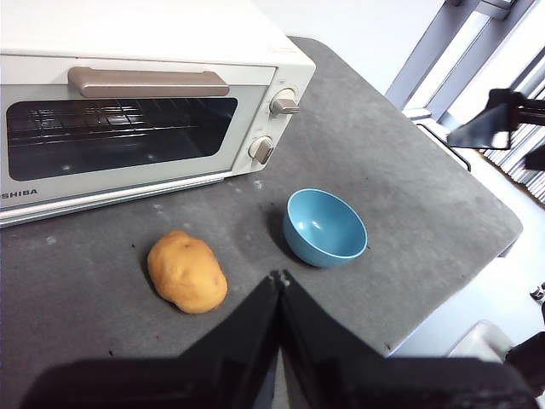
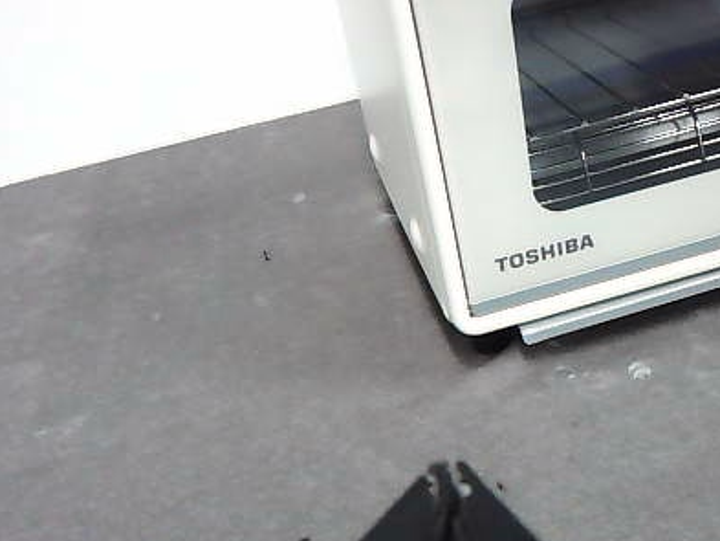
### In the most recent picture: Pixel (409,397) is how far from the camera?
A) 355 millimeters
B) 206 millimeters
A)

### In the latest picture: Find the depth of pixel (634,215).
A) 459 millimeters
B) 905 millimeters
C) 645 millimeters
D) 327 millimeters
D)

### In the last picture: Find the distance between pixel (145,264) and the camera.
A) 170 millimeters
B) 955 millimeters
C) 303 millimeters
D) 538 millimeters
D)

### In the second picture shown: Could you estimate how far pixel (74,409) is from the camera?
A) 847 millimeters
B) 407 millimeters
B)

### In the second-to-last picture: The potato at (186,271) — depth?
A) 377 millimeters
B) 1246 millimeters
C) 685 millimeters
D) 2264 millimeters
A)

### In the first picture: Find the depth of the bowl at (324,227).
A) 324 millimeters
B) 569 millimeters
B)

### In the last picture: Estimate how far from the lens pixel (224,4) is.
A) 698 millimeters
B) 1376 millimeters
A)

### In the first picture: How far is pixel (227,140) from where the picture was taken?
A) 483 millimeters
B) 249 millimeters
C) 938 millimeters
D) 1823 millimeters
A)

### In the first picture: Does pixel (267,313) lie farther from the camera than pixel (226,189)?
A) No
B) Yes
A)

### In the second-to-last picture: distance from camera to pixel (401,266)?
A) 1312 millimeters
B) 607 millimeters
B)

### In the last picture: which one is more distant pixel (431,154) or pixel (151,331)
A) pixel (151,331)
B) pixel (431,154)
A)

